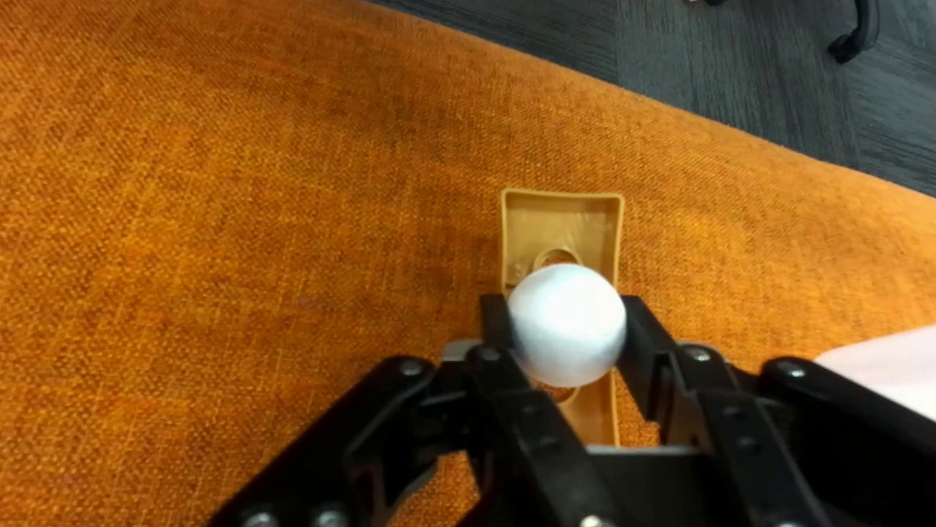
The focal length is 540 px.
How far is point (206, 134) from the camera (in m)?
0.187
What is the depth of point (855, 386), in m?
0.114
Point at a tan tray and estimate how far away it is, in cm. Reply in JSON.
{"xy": [560, 228], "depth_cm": 18.9}
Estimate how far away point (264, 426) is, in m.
0.165
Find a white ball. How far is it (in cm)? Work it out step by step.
Pixel: (564, 302)
Edge pixels: (560, 264), (577, 385)
Apparent size = √((577 - 560)² + (385 - 264)²) = 122 px
Physical size ≈ 3.4 cm
Distance from the camera = focal length · physical size / apparent size = 540 · 3.4 / 122 = 15.0 cm
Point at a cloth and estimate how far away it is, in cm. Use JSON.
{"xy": [265, 148], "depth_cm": 19.3}
